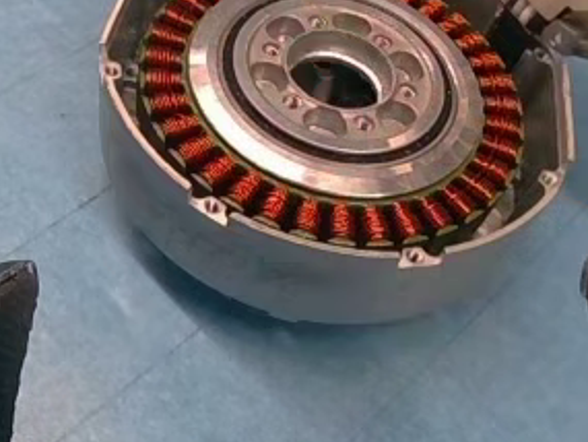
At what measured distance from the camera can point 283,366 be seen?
0.164 meters

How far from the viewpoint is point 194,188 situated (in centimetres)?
15.0

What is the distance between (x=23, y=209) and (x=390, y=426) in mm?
88

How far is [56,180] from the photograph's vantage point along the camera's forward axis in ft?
0.582

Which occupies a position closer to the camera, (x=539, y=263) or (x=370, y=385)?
(x=370, y=385)

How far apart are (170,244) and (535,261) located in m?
0.087

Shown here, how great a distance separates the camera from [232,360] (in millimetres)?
163

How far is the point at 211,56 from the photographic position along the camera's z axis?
16.7 centimetres

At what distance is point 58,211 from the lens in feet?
0.569

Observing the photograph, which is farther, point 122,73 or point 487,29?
point 487,29

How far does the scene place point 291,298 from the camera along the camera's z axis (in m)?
0.151

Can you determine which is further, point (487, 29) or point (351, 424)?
point (487, 29)

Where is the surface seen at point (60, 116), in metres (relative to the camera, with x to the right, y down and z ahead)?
(-0.055, -0.025, 0.188)

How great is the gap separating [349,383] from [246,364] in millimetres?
21

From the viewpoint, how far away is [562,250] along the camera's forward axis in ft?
0.639

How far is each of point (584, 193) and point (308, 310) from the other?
0.088 metres

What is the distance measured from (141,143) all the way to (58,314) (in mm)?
43

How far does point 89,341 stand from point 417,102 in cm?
8.2

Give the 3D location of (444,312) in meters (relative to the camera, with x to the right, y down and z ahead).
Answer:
(0.032, 0.019, 0.179)

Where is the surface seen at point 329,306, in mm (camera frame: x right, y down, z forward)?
(6, 16, 152)

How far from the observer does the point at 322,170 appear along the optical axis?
15.6 cm
